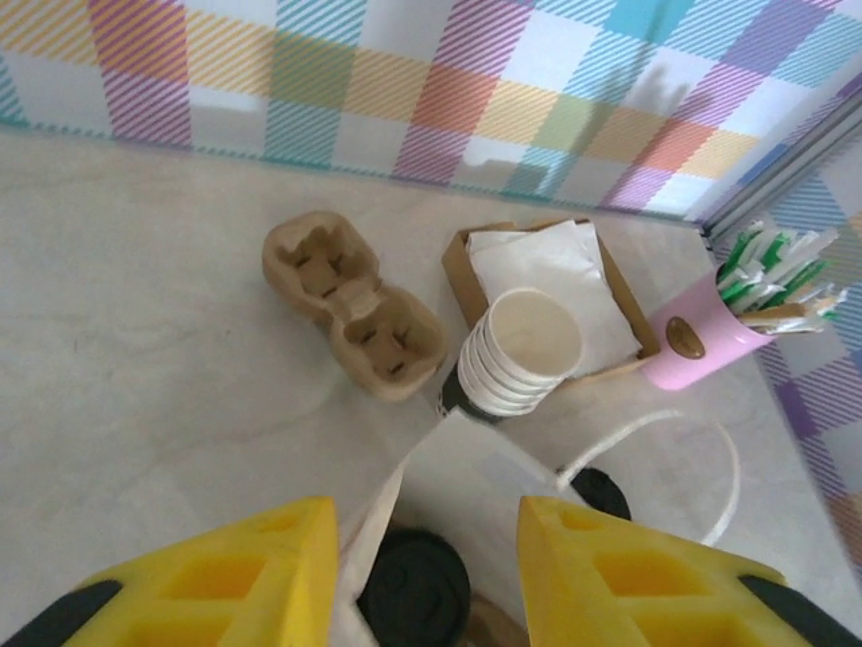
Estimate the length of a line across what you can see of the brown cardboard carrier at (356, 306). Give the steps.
Actual span ≈ 21.7 cm
Edges: (281, 225), (425, 380)
Span in the image = √((425 − 281)² + (380 − 225)²) = 212 px
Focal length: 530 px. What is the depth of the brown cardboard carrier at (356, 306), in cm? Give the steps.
Depth = focal length × actual span ÷ span in the image = 530 × 21.7 ÷ 212 = 54.2 cm
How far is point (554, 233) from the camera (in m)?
0.706
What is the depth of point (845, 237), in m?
0.761
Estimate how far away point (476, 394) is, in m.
0.481
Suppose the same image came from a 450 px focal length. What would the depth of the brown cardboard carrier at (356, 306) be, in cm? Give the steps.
Depth = focal length × actual span ÷ span in the image = 450 × 21.7 ÷ 212 = 46.1 cm
